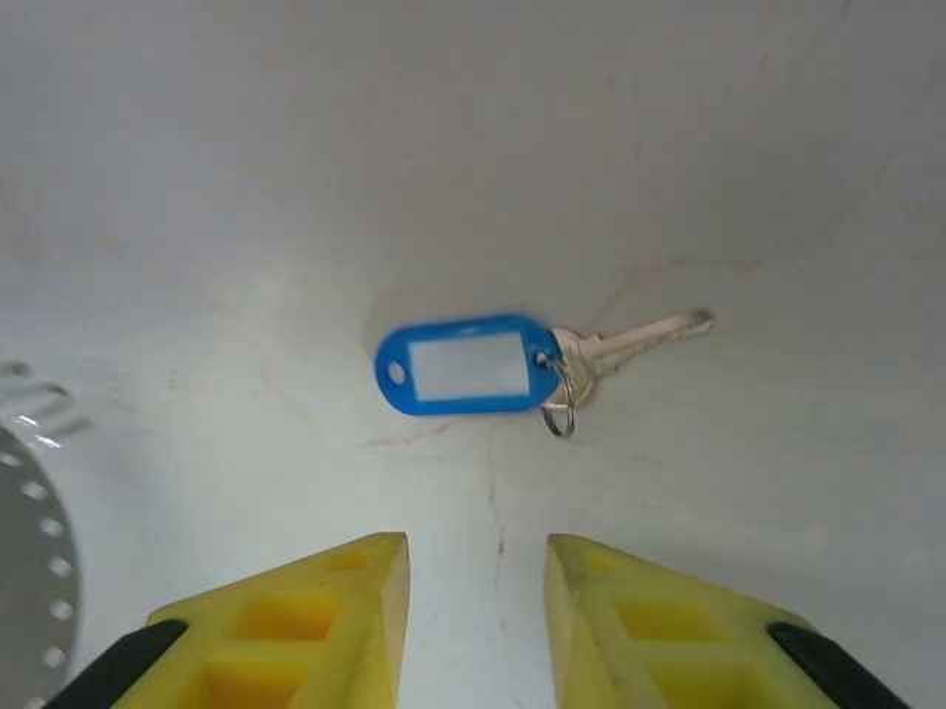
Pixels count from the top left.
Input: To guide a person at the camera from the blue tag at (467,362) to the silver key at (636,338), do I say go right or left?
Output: right
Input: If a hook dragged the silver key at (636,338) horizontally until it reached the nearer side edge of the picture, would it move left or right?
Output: right
